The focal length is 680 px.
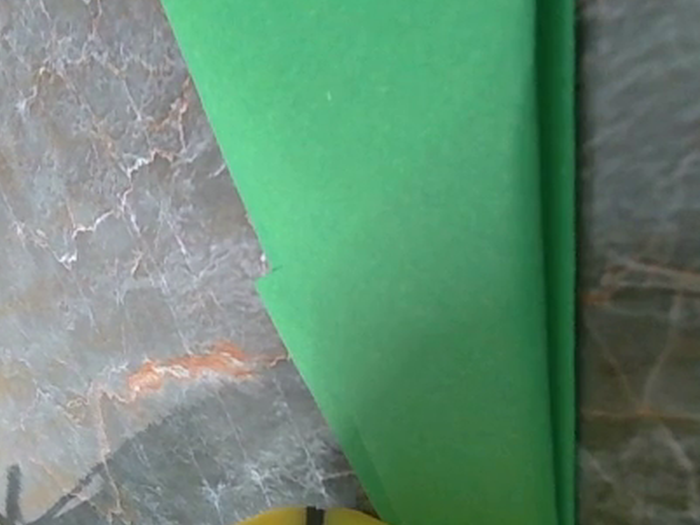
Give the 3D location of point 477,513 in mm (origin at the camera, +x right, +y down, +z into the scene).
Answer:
(13, 26, 71)

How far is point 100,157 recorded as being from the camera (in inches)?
4.35

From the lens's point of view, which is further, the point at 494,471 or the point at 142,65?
the point at 142,65

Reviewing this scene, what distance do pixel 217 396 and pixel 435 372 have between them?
2.02 inches

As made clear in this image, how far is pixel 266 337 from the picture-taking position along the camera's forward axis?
0.09 metres

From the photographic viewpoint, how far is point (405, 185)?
0.206 feet

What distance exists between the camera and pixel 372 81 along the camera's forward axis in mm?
61

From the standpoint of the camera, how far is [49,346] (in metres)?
0.17

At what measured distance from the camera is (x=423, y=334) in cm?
6.8

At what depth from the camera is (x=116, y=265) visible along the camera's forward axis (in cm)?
12.1

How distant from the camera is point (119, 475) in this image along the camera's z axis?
0.17 meters

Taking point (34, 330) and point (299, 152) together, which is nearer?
point (299, 152)

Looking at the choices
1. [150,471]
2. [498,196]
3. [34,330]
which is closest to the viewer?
[498,196]

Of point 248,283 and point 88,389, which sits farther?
point 88,389

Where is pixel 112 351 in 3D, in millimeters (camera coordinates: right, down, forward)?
(-49, 18, 138)

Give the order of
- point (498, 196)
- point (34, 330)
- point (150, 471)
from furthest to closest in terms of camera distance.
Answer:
point (34, 330) → point (150, 471) → point (498, 196)

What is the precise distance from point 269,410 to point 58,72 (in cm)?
6.5

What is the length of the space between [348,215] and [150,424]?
0.284ft

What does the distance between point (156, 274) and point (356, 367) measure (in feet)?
0.15

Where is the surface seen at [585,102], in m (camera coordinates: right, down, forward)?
(0.017, -0.011, 0.049)

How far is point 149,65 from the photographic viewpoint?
90 millimetres

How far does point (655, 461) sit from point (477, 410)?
0.02 metres

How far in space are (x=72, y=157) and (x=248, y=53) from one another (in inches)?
2.37
